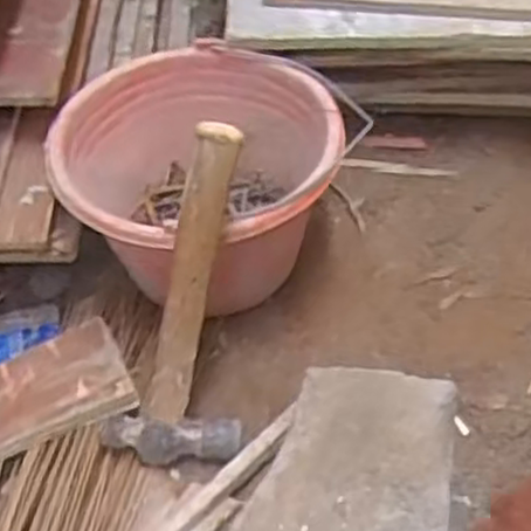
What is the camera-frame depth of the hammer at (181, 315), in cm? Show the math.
Edge pixels: (242, 131), (139, 459)
Actual size across the line of sight ≈ 26.7 cm
Size in the image = √((242 − 139)² + (459 − 131)²) = 344 px
Focal length ≈ 870 px
Distance = focal length × actual size / size in the image = 870 × 26.7 / 344 = 67.5 cm
